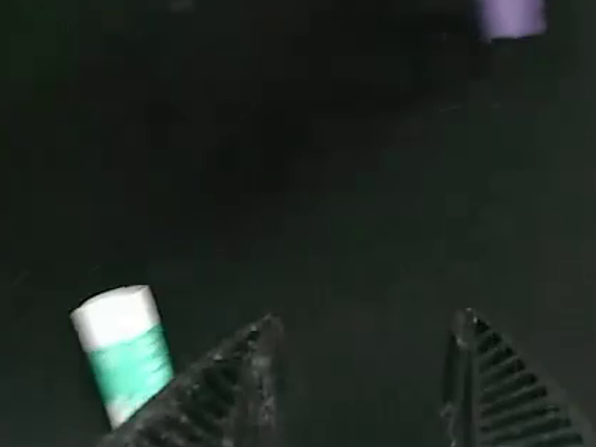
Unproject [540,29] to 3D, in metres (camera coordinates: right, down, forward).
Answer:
(0.098, -0.078, 0.261)

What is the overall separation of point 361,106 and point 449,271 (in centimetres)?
7.2

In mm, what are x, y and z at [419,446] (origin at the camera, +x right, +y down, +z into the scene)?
(47, 87, 247)

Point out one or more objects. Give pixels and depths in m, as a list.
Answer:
- green-and-white stick (121, 354): 0.217 m

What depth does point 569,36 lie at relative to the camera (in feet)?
0.868

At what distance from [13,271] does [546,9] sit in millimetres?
220

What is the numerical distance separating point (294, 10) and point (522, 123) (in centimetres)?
10.1

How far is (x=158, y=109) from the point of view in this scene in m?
0.220

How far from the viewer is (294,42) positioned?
0.233 m

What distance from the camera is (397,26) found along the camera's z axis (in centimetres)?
24.3

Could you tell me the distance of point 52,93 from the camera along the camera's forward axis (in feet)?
0.695

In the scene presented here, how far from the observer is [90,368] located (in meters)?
0.215

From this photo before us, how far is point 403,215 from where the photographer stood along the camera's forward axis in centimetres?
24.5

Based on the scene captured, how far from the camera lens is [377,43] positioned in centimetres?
24.1

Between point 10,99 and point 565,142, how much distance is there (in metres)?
0.206
